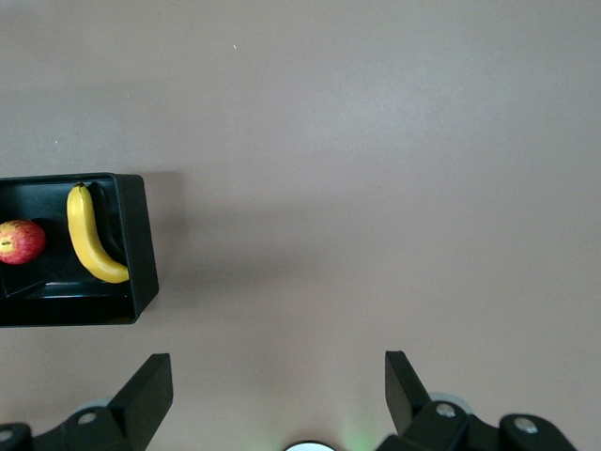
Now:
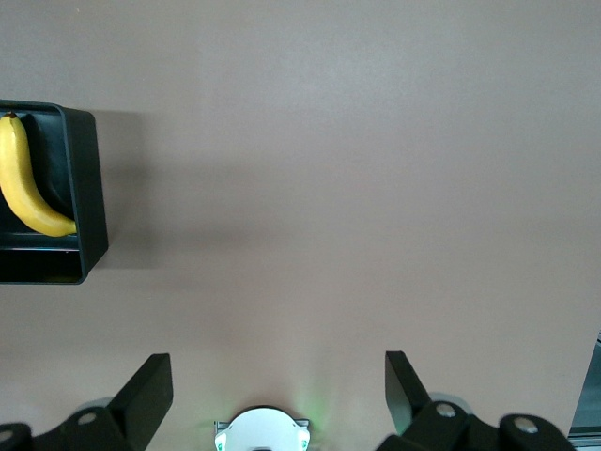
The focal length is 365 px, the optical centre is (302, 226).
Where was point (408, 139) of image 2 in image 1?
[423, 168]
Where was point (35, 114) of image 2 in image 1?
[98, 181]
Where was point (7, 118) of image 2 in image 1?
[77, 188]
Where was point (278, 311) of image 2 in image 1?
[315, 343]
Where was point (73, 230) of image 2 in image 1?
[128, 276]
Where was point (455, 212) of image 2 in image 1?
[484, 234]
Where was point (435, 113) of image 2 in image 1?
[448, 140]
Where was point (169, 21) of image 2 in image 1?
[198, 92]
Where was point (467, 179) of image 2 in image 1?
[491, 200]
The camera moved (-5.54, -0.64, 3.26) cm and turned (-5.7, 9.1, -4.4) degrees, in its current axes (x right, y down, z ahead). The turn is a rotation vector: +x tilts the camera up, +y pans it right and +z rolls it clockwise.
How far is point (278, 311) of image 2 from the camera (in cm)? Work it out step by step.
Same point in image 1: (315, 343)
Lens distortion: small
Without the rotation = (315, 343) rotated by (5.7, -9.1, 4.4) degrees = (250, 303)
Parallax in x = 250 - 278 = -28 px
Pixels from centre = 250 - 302 = -52 px
Depth = (focal length * move right - pixels from centre * move ahead) / parallax = (365 * (-5.54) - (-52) * 3.26) / (-28) = (-2022.1 - (-169.52)) / (-28) = -1852.58 / (-28) = 66.2 cm
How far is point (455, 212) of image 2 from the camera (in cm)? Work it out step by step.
Same point in image 1: (484, 234)
Lens distortion: small
Without the rotation = (484, 234) rotated by (5.7, -9.1, 4.4) degrees = (417, 209)
Parallax in x = 417 - 455 = -38 px
Pixels from centre = 417 - 302 = 115 px
Depth = (focal length * move right - pixels from centre * move ahead) / parallax = (365 * (-5.54) - 115 * 3.26) / (-38) = (-2022.1 - 374.9) / (-38) = -2397 / (-38) = 63.1 cm
